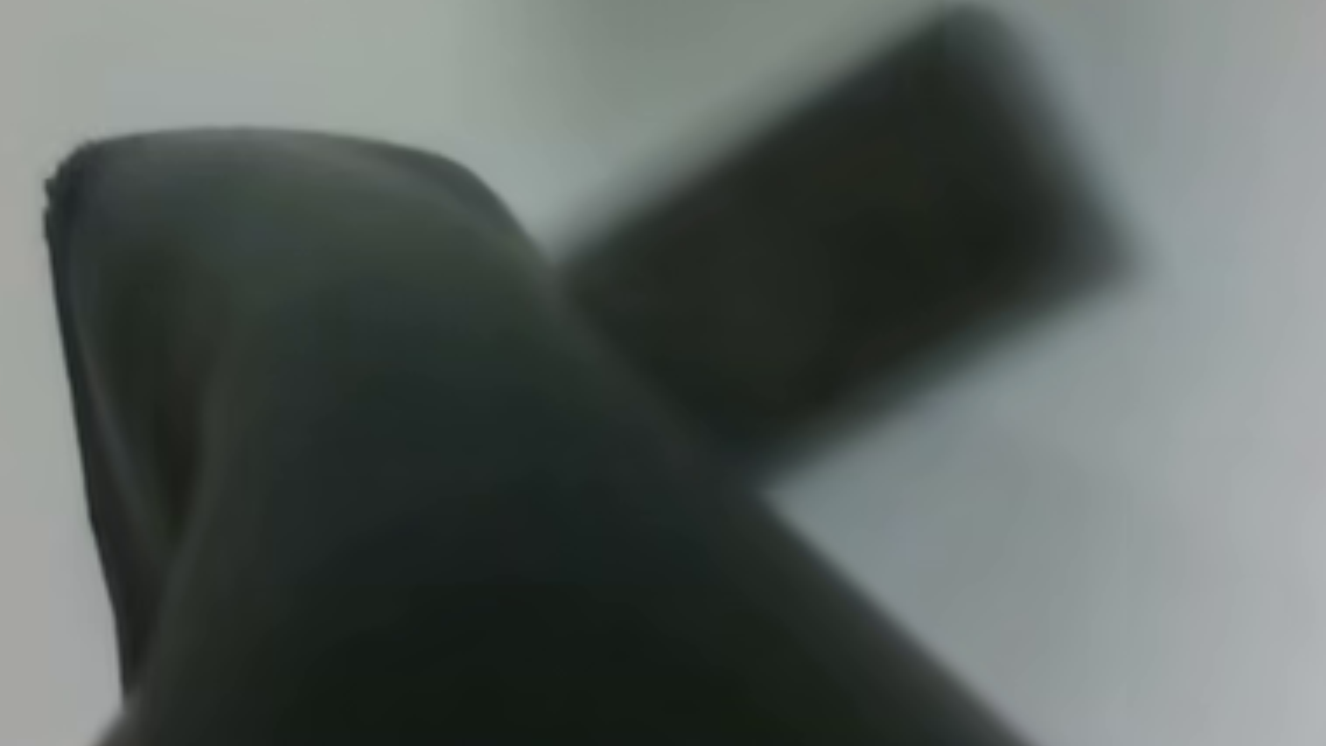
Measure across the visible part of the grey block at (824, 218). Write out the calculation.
Physical size: about 5.6 cm
Endpoints: (769, 122), (922, 386)
Apparent size = sqrt((922 - 769)^2 + (386 - 122)^2) = 305 px
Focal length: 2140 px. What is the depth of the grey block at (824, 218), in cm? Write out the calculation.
Distance = focal length * physical size / apparent size = 2140 * 5.6 / 305 = 39.3 cm
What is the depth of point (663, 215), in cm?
39.7
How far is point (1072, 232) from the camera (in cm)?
36.0
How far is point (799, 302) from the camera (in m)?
0.383
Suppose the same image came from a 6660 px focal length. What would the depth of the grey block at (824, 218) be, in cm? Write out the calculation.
Distance = focal length * physical size / apparent size = 6660 * 5.6 / 305 = 122.3 cm
